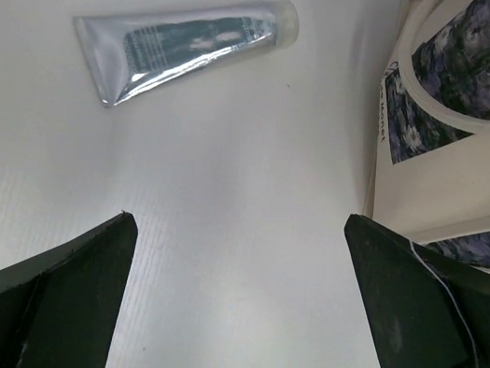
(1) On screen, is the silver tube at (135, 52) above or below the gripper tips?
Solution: above
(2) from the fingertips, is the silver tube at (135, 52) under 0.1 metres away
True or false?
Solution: false
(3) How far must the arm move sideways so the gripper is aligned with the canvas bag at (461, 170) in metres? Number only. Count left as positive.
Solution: -0.200
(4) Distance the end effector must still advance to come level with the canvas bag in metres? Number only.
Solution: 0.142
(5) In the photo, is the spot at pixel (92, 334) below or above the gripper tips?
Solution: below
